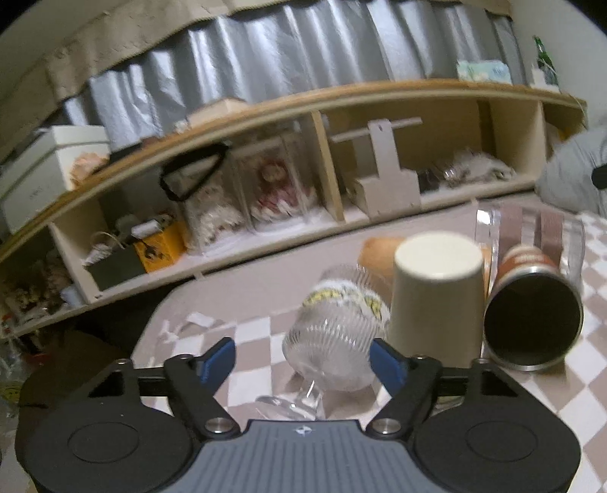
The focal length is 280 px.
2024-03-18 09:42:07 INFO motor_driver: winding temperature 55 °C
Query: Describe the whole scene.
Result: A black gripper with blue pads reaches toward a table holding several cups, including a clear ribbed one lying tilted. Behind the table, a wooden shelf holds boxes, dolls in clear cases and other odds and ends. A shiny silvery curtain hangs above the shelf.
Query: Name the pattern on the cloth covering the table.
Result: Checked
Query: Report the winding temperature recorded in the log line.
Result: The recorded winding temperature is 55 °C.
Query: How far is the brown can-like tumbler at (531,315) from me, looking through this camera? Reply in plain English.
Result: Roughly 15 cm from the viewpoint.
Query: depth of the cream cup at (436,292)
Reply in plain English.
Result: 14 cm, roughly.
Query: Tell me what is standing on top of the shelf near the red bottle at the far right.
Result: The bottle is green, not red; a pale box or packet is near it.
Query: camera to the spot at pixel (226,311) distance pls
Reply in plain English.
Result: The camera is 44 cm from the spot at pixel (226,311).
